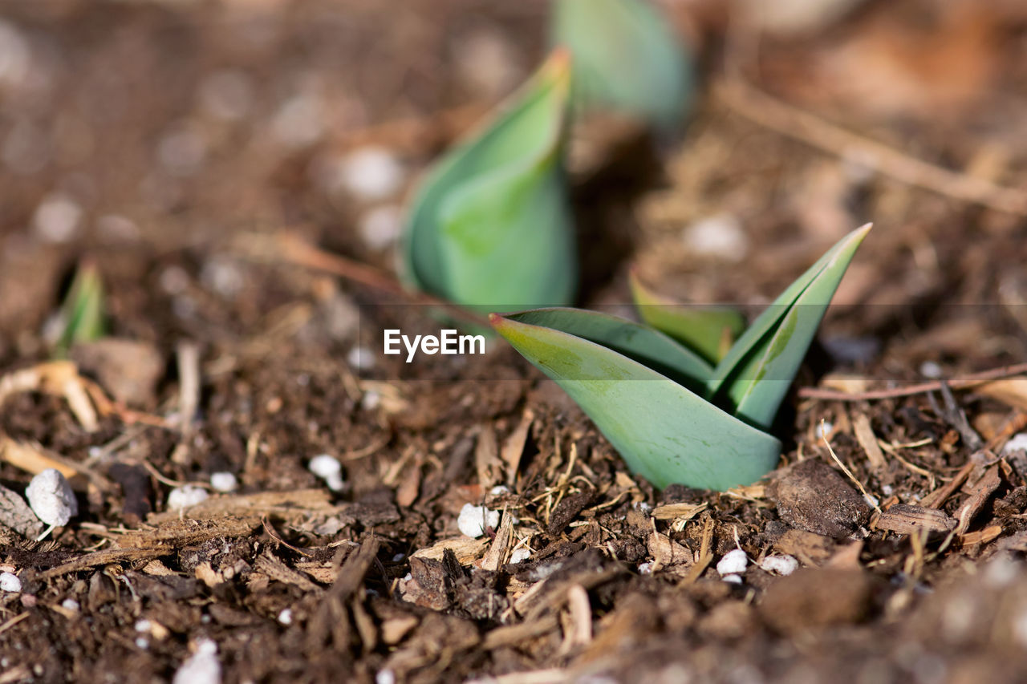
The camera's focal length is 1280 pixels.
<question>What's the real length of the clod of dirt at pixel [817, 600], longest dimension?</question>
<answer>It measures roughly 1.9 cm.</answer>
